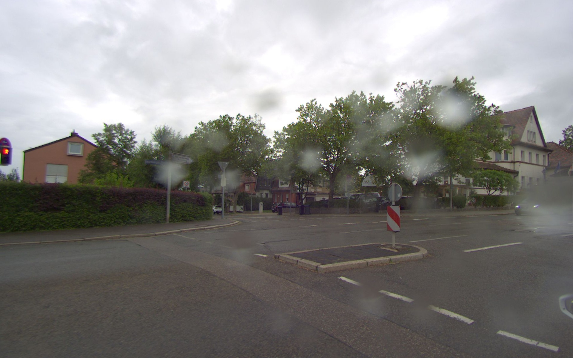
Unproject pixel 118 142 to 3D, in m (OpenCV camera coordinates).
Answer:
(-19.97, -4.39, 34.49)

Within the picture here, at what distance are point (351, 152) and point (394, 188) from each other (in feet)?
16.7

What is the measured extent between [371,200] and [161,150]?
2514 centimetres

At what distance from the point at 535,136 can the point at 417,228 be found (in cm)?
5210

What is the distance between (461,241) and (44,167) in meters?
42.0

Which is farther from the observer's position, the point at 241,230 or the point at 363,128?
the point at 363,128

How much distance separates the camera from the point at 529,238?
9329 mm

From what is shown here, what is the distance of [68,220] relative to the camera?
12.0 m

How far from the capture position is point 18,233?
11.1 metres

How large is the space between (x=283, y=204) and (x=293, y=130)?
14.8 meters

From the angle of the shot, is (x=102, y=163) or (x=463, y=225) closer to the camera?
(x=463, y=225)

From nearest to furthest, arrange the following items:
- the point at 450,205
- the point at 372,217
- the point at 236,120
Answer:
the point at 372,217
the point at 450,205
the point at 236,120

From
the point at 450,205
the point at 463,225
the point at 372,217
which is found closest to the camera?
the point at 372,217

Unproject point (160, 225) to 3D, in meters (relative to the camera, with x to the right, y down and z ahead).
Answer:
(-6.35, 2.09, 14.55)

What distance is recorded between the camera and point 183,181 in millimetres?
28908

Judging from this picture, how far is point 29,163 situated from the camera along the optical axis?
3325 cm

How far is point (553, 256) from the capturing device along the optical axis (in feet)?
22.6

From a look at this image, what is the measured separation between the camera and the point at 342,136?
27418 millimetres

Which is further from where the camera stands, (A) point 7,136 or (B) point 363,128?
(B) point 363,128

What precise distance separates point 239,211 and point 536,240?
158 ft

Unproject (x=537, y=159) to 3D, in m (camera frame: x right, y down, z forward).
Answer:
(37.48, -3.19, 44.26)

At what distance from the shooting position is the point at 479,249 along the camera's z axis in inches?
292

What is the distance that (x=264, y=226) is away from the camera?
14567 millimetres
